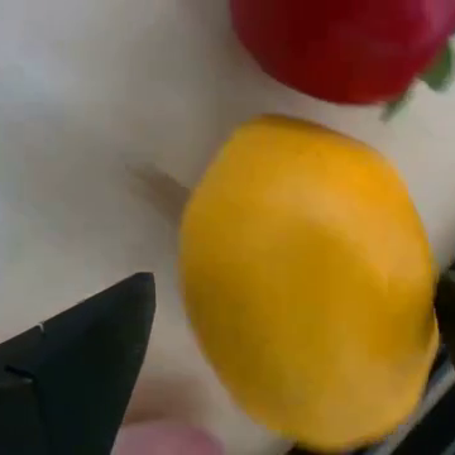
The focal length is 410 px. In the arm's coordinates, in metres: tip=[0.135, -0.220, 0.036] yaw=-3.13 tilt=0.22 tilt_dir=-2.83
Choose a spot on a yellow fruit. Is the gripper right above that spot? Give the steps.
Yellow fruit: pixel (303, 330)
Spot straight below the gripper: (305, 297)
Gap right in the picture ≈ -0.002 m
Gap up in the picture ≈ -0.005 m
Picture right, in the arm's axes = (cos(yaw), sin(yaw)) = (cos(-3.13), sin(-3.13)) = (-1.000, -0.012)
Picture up, in the arm's axes = (-sin(yaw), cos(yaw)) = (0.012, -1.000)
Move = gap right × picture right + gap up × picture up = -0.002 × (-1.000, -0.012) + (-0.005) × (0.012, -1.000) = (0.002, 0.005) m
New position = tip + move = (0.135, -0.220) + (0.002, 0.005) = (0.137, -0.215) m
Distance to move = √(0.002² + 0.005²) = 0.005 m
Lined up (within 0.02 m)? 0.005 < 0.02, so yes
